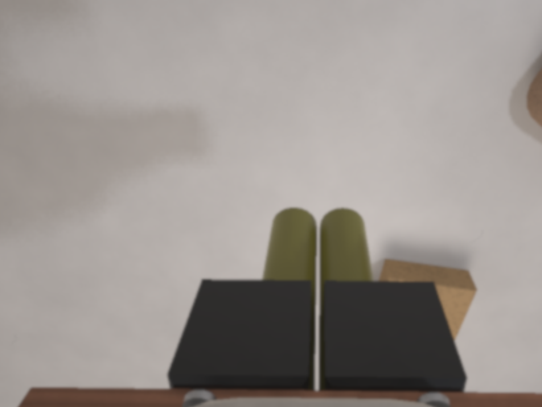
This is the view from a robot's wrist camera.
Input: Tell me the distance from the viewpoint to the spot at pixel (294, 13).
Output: 0.246 m
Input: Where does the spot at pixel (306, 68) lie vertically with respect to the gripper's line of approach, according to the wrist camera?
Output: Up: 0.013 m
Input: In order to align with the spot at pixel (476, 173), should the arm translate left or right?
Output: Right
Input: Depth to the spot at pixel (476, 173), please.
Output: 0.291 m
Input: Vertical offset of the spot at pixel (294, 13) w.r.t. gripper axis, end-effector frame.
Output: Up: 0.043 m
